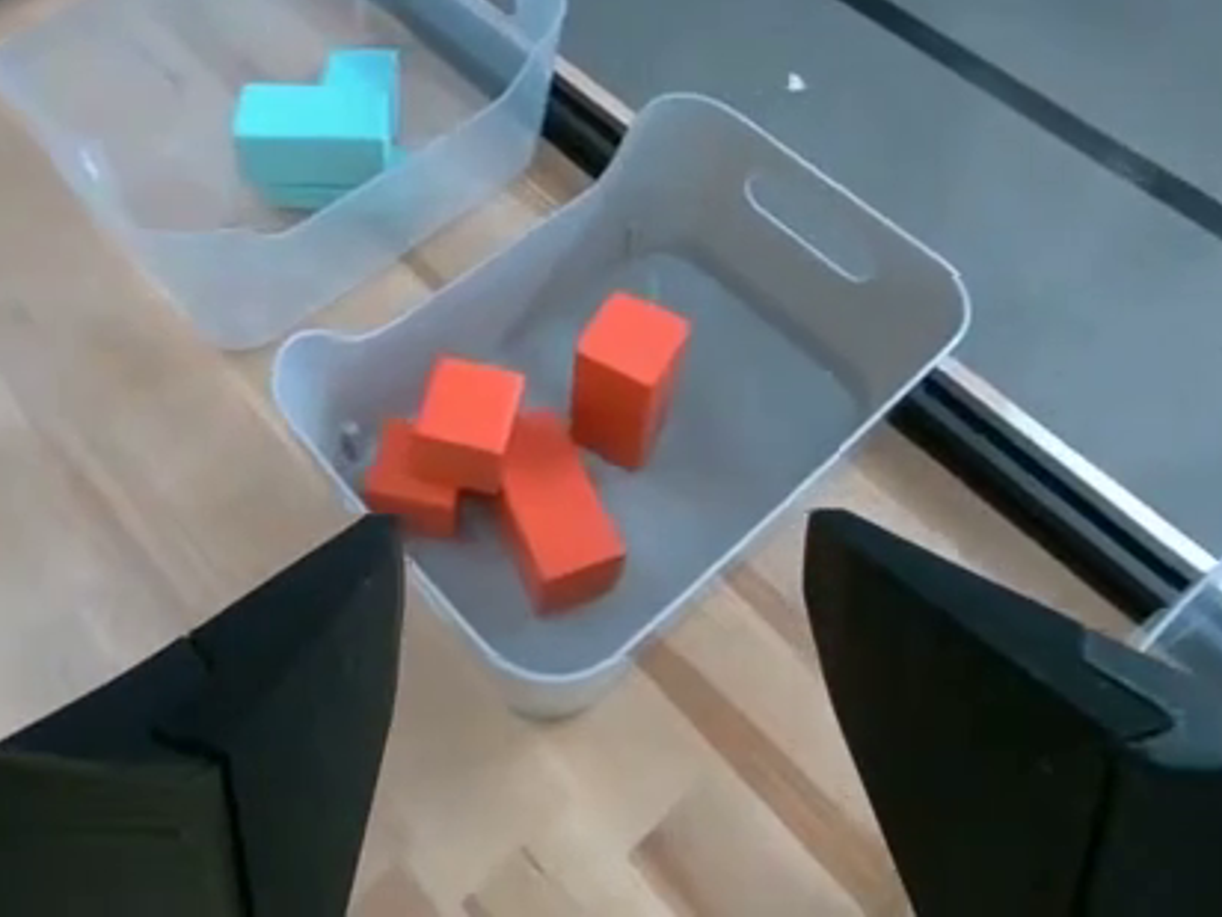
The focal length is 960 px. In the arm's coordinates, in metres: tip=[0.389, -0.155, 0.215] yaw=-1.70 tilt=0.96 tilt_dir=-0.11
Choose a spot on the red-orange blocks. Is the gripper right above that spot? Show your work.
Red-orange blocks: at (538, 455)
Spot straight below the gripper: (571, 860)
Error right in the image ~ -0.010 m
Error up in the image ~ 0.123 m
Image right, in the arm's axes = (cos(yaw), sin(yaw)) = (cos(-1.70), sin(-1.70)) = (-0.129, -0.992)
Image up, in the arm's axes = (-sin(yaw), cos(yaw)) = (0.992, -0.129)
Move = error right * image right + error up * image up = -0.010 * (-0.129, -0.992) + 0.123 * (0.992, -0.129) = (0.123, -0.006) m
Goal = tip + move = (0.389, -0.155) + (0.123, -0.006) = (0.512, -0.161) m
Length of the move = sqrt(0.123**2 + (-0.006)**2) = 0.123 m
Lined up (within 0.02 m)? 0.123 >= 0.02, so no
